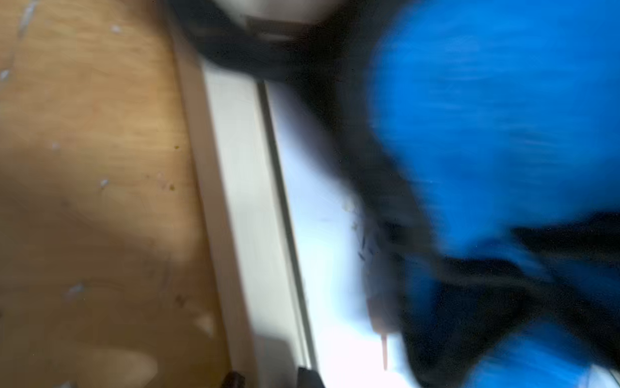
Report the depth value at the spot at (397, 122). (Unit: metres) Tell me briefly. 0.092 metres, roughly.
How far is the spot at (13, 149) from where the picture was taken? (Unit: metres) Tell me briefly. 0.073 metres from the camera.
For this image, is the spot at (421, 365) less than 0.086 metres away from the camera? no
